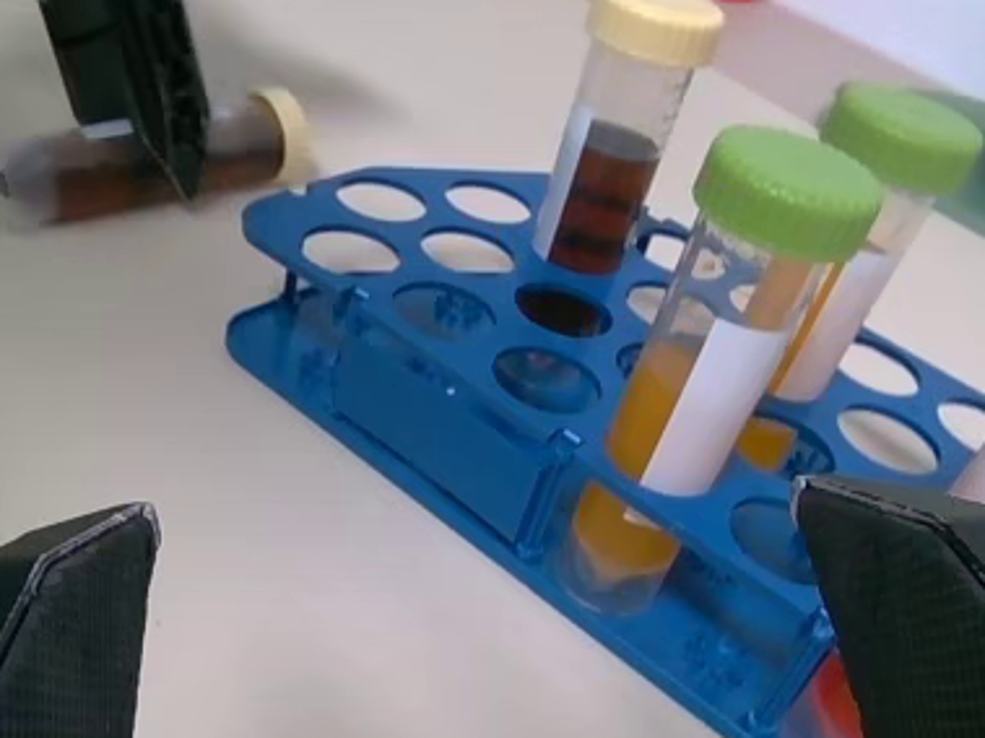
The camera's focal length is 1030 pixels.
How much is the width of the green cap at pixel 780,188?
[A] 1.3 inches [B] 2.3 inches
[A]
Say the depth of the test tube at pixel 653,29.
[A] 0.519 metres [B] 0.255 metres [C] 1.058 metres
[B]
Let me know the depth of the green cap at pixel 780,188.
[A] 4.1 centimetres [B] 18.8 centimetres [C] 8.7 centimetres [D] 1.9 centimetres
[B]
